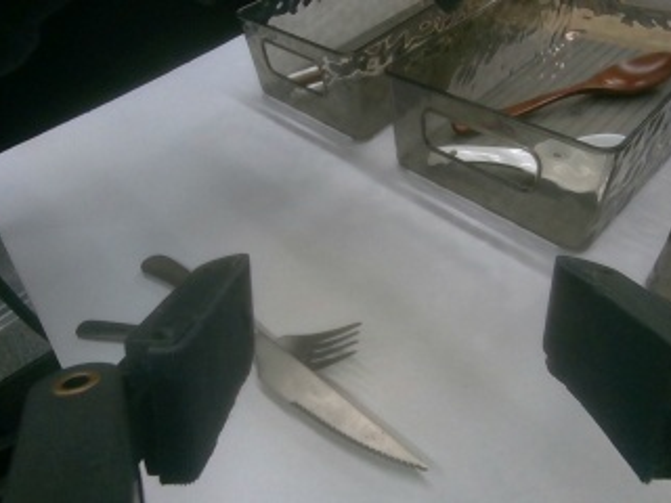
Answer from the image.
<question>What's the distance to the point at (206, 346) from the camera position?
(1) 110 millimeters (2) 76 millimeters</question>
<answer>2</answer>
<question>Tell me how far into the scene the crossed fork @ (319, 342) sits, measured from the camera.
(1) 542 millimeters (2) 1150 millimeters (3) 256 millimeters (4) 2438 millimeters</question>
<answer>3</answer>
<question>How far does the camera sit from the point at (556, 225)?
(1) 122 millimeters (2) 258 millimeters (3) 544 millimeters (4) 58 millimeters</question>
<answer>2</answer>
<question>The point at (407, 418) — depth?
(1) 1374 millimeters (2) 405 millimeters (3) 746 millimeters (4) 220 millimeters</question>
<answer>4</answer>
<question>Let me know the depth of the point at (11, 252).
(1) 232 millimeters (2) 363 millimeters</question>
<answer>2</answer>
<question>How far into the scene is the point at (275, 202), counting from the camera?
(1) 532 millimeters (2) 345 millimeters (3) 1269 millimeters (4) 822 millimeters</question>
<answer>2</answer>
